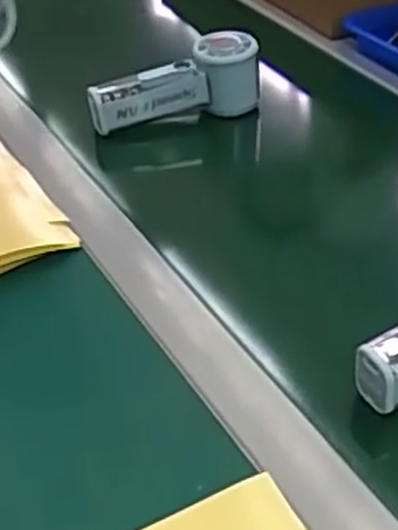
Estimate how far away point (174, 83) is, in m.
0.703
